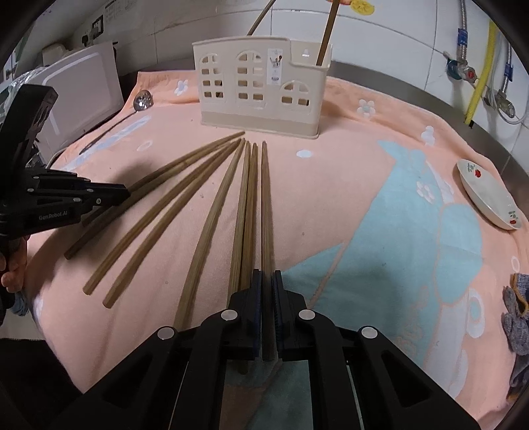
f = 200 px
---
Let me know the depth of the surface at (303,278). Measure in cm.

13.4 cm.

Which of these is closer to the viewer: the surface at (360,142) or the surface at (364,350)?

The surface at (364,350).

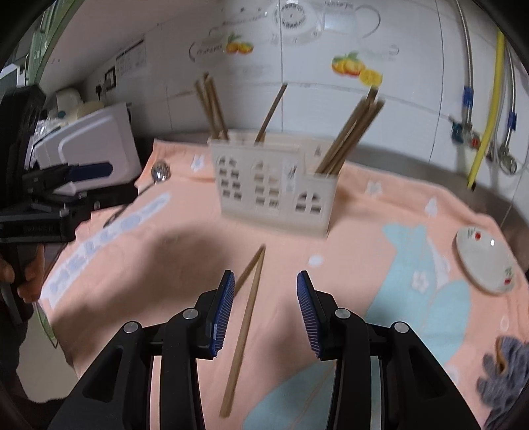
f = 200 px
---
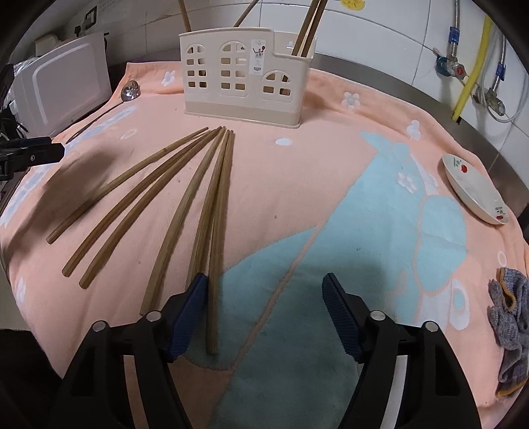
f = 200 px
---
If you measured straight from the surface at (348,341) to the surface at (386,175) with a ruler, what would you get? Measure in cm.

22.1 cm.

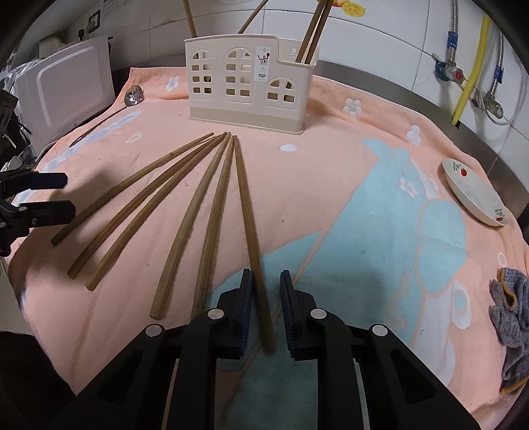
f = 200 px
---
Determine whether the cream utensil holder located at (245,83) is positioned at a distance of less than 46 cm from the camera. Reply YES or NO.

YES.

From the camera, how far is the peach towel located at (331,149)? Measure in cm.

25.5 cm.

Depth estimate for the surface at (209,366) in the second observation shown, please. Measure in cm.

16.8 cm.

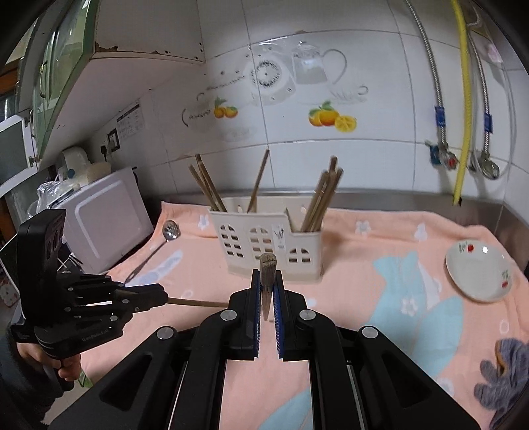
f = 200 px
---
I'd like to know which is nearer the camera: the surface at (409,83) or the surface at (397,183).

The surface at (409,83).

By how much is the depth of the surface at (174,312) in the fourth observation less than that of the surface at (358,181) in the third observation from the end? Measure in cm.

9.5 cm.

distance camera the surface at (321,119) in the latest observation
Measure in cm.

36.8 cm.

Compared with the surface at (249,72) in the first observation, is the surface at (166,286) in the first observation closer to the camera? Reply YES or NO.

YES.

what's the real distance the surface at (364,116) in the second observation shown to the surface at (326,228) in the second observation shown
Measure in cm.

18.8 cm.

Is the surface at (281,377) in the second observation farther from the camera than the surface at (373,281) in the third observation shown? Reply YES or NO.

YES.

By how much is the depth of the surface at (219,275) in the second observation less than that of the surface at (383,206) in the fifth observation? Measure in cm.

11.9 cm.

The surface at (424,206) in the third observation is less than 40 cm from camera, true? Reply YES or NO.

YES.

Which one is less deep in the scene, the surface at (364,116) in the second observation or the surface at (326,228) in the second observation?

The surface at (364,116) in the second observation.

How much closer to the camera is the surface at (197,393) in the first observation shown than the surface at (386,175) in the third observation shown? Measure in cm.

18.1 cm.

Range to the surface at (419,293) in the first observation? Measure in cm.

12.1 cm.

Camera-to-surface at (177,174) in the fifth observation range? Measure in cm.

57.4 cm.

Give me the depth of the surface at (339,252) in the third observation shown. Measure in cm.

14.3 cm.

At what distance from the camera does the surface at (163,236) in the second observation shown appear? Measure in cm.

33.0 cm.

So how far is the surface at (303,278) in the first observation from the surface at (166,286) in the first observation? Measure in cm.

9.6 cm.

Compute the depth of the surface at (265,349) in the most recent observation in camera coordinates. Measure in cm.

25.0 cm.

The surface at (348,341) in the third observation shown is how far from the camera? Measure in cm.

7.2 cm.

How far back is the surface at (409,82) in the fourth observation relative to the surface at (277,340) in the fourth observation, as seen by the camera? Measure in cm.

15.3 cm.

